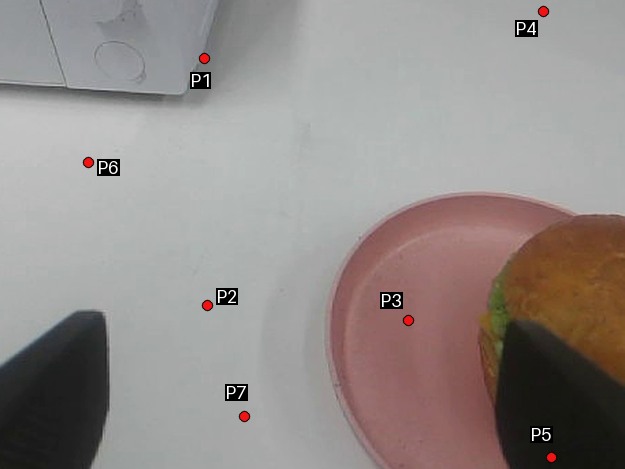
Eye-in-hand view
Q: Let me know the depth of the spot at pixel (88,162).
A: 48.6 centimeters
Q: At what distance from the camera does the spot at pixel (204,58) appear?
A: 56.4 centimeters
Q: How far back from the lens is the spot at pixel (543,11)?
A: 62.2 centimeters
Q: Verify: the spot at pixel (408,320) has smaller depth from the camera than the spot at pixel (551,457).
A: No
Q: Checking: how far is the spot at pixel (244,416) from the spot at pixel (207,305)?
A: 7.4 centimeters
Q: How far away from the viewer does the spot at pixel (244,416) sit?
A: 36.9 centimeters
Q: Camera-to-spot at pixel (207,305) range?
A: 41.2 centimeters
